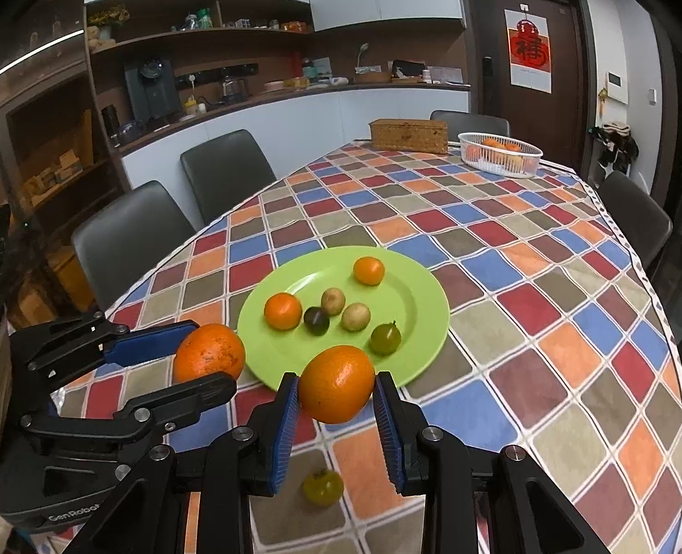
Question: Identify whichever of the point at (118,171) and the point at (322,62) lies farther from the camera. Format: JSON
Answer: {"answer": "point at (322,62)"}

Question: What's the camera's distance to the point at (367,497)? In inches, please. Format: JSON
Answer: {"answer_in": 6.2}

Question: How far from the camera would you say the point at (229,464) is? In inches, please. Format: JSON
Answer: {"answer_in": 2.3}

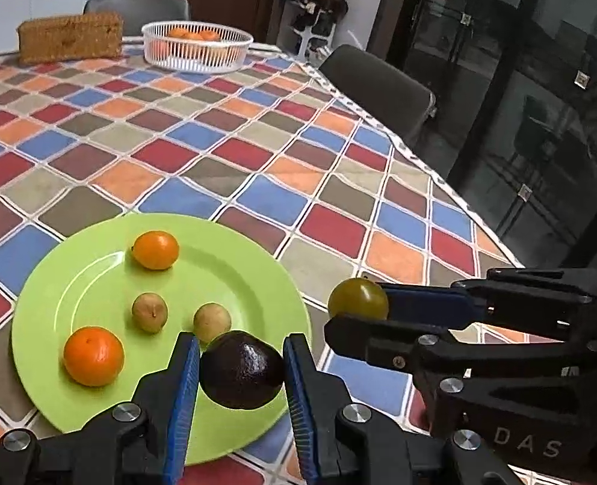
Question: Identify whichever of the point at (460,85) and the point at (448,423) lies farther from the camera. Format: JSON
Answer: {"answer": "point at (460,85)"}

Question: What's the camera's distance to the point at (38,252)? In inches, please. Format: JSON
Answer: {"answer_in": 10.6}

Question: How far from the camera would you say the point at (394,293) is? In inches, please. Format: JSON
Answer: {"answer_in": 6.5}

